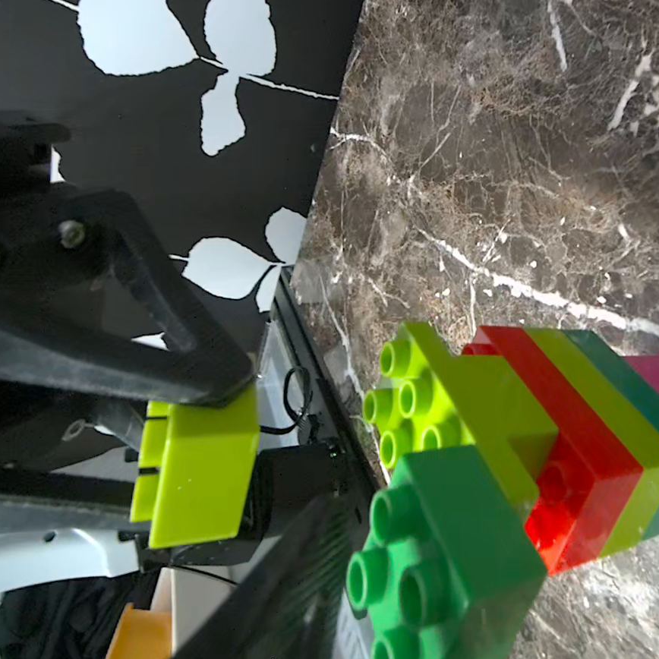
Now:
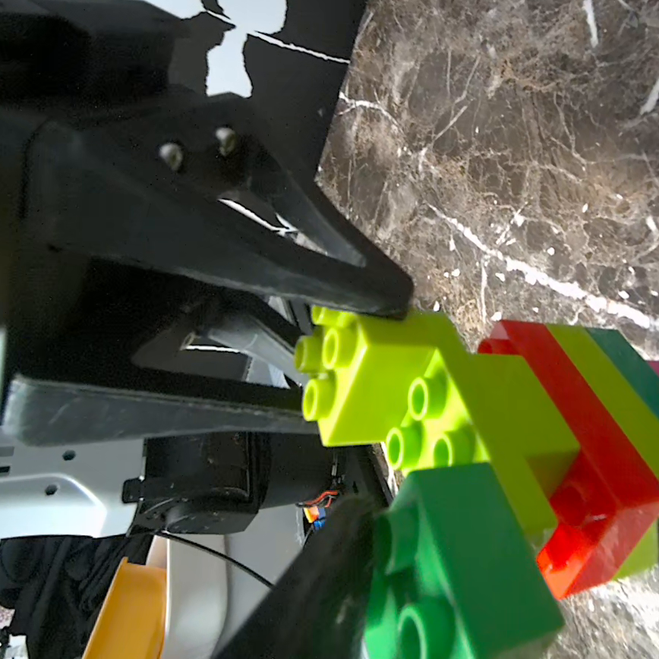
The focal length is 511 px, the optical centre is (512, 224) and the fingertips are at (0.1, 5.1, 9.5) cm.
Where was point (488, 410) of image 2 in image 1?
[471, 401]
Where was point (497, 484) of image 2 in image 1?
[482, 462]
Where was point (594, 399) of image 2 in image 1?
[570, 389]
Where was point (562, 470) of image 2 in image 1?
[545, 453]
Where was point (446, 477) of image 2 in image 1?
[436, 458]
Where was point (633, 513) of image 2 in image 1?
[610, 484]
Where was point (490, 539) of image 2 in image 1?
[478, 506]
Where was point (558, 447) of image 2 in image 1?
[538, 430]
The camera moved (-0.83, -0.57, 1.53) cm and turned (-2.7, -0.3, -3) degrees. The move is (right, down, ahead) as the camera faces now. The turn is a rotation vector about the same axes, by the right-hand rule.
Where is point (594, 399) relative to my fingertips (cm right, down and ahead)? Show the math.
Same point in image 1: (570, 389)
Lens distortion: small
With the camera's turn undone = (570, 389) rotated by (2.7, 0.3, 3) degrees = (564, 366)
Shift in y = 366 − 399 = -33 px
Pixels from centre = 366 − 224 = 142 px
Depth = (focal length × move down − pixels from centre × move ahead) ÷ shift = (511 × (-0.57) − 142 × 1.53) ÷ (-33) = (-291.27 − 217.26) ÷ (-33) = -508.53 ÷ (-33) = 15.4 cm
Right of the camera ≈ 2.5 cm
Down from the camera ≈ 4.9 cm
Offset = (right, down, depth) − fingertips = (2.5, 4.9, 15.4) − (0.1, 5.1, 9.5) = (2.4, -0.2, 5.9) cm
Would the fingertips close on that exact spot? no
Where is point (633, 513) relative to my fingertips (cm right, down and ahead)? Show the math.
Same point in image 1: (610, 484)
Lens distortion: small
With the camera's turn undone = (610, 484) rotated by (2.7, 0.3, 3) degrees = (598, 459)
Shift in y = 459 − 513 = -54 px
Pixels from centre = 459 − 224 = 235 px
Depth = (focal length × move down − pixels from centre × move ahead) ÷ shift = (511 × (-0.57) − 235 × 1.53) ÷ (-54) = (-291.27 − 359.55) ÷ (-54) = -650.82 ÷ (-54) = 12.1 cm
Right of the camera ≈ 2.9 cm
Down from the camera ≈ 6.4 cm
Offset = (right, down, depth) − fingertips = (2.9, 6.4, 12.1) − (0.1, 5.1, 9.5) = (2.8, 1.3, 2.6) cm
Would the fingertips close on that exact spot? no
